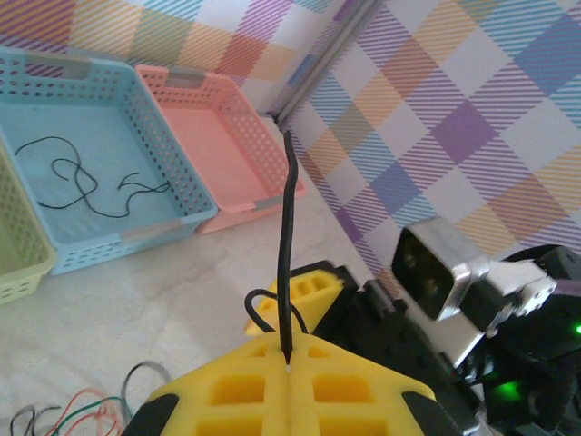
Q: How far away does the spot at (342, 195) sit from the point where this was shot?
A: 87.0 cm
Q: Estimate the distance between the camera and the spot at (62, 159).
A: 47.9 cm
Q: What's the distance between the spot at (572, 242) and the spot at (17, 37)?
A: 88.6 cm
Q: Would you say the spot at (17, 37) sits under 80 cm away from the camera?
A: yes
